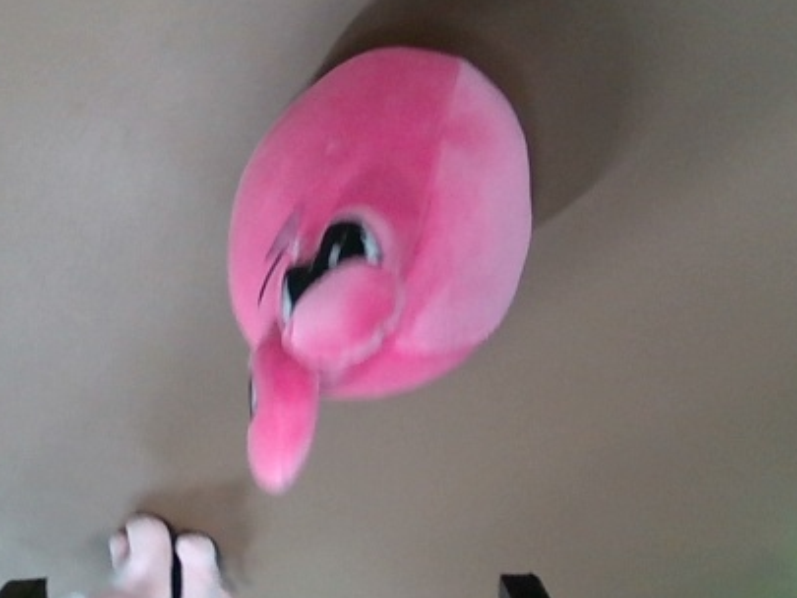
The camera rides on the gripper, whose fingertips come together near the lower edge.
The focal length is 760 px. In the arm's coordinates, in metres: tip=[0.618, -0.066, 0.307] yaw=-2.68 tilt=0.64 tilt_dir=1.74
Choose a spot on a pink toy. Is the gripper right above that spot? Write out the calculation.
Pink toy: at (380, 229)
Spot straight below the gripper: (406, 98)
Gap right in the picture ≈ 0.000 m
Gap up in the picture ≈ -0.017 m
Picture right, in the arm's axes = (cos(yaw), sin(yaw)) = (cos(-2.68), sin(-2.68)) = (-0.895, -0.445)
Picture up, in the arm's axes = (-sin(yaw), cos(yaw)) = (0.445, -0.895)
Move = gap right · picture right + gap up · picture up = 0.000 · (-0.895, -0.445) + (-0.017) · (0.445, -0.895) = (-0.008, 0.015) m
Target = tip + move = (0.618, -0.066) + (-0.008, 0.015) = (0.610, -0.051) m
Distance to move = √((-0.008)² + 0.015²) = 0.017 m
Lined up (within 0.02 m)? 0.017 < 0.02, so yes
